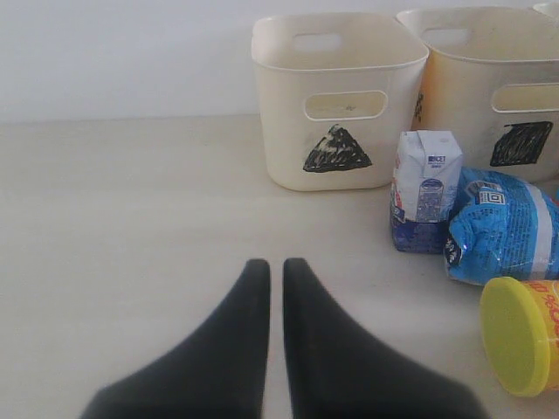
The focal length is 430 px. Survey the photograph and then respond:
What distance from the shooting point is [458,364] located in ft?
0.982

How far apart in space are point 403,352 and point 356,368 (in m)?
0.273

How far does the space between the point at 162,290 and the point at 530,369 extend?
0.272 m

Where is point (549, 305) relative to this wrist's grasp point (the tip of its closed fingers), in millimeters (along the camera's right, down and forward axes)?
(153, 34, 128)

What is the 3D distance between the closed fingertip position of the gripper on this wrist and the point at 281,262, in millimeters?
274

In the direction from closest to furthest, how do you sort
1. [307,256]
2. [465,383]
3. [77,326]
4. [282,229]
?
[465,383], [77,326], [307,256], [282,229]

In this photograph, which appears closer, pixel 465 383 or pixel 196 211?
pixel 465 383

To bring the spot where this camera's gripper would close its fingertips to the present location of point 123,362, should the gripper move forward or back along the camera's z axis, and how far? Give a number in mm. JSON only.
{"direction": "forward", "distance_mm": 192}

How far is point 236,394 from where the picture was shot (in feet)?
0.176

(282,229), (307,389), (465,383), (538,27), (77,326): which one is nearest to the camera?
(307,389)

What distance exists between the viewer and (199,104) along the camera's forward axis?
0.681 meters

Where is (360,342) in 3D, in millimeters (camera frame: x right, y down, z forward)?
(14, 26, 74)

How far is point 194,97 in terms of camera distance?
0.674 metres

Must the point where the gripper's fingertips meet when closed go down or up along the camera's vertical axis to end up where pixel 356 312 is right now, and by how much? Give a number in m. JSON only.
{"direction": "down", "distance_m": 0.065}

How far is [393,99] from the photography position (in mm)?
416

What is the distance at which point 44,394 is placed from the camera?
0.963 ft

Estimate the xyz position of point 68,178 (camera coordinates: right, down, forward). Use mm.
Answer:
(-260, -14, 539)

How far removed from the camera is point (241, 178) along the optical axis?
20.57 inches

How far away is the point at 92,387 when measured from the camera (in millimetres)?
297

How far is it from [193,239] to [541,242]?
29.5 cm

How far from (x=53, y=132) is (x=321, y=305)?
2.226 ft

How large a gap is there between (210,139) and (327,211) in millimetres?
241

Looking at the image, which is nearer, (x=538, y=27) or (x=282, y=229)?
(x=282, y=229)

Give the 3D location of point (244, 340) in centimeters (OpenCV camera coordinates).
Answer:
(-0.6, 2.6, 7.4)

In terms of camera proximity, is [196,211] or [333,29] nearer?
[196,211]

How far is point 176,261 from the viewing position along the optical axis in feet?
1.315

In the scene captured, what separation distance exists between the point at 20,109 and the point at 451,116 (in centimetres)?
63.6
